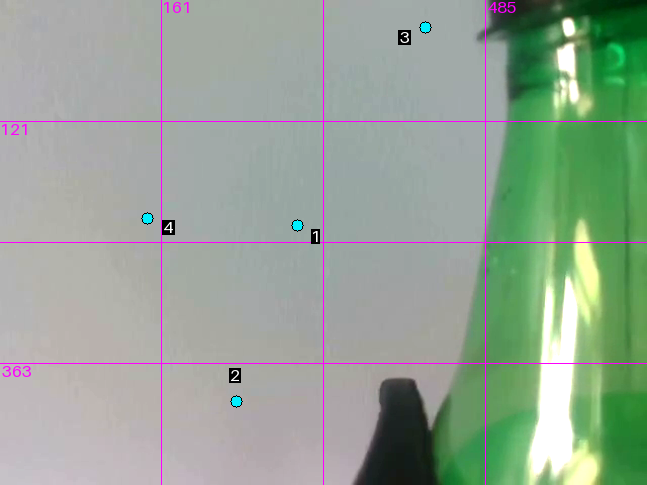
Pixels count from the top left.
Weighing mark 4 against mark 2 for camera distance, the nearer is mark 4.
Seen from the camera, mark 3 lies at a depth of 220 mm.
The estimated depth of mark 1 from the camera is 230 mm.
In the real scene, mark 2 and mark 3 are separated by 158 mm, point to point.
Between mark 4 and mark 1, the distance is 53 mm.
